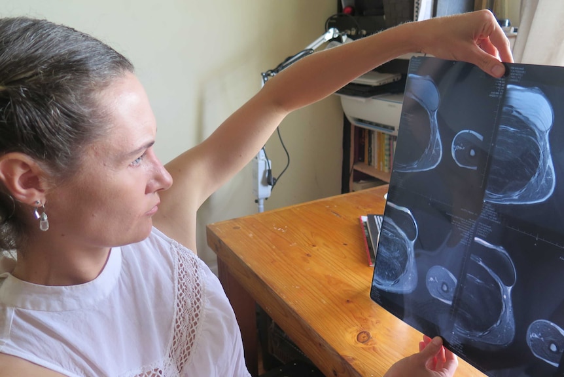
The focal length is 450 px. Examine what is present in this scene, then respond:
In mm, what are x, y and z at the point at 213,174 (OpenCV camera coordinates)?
(-147, -30, 974)

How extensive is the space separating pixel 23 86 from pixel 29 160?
0.09 m

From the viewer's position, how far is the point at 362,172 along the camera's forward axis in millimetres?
2336

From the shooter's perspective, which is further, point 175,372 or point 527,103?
point 175,372

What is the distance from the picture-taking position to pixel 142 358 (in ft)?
2.43

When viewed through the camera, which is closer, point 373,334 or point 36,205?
point 36,205

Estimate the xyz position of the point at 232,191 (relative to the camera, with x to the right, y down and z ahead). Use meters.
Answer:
(-0.23, 0.02, 2.14)

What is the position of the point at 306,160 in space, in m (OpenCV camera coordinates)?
(0.12, -0.14, 2.30)

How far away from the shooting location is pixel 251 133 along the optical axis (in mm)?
967

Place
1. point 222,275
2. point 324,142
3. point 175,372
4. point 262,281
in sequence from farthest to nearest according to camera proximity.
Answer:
point 324,142 > point 222,275 > point 262,281 > point 175,372

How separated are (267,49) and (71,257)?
154cm

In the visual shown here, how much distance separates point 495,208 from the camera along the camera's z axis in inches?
25.8

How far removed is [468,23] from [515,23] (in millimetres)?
1117

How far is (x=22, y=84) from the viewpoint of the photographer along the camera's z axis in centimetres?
54

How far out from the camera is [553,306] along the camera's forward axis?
60 centimetres

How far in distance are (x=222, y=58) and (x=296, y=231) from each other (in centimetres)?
102

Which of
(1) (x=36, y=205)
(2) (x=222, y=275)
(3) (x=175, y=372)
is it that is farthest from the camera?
(2) (x=222, y=275)

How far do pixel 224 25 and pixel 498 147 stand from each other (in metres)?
1.50

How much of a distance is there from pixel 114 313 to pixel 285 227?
593 millimetres

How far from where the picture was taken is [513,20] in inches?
62.7

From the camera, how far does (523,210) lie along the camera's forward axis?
2.05 ft

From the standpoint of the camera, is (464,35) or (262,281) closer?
(464,35)

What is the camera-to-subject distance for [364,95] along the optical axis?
1939 mm
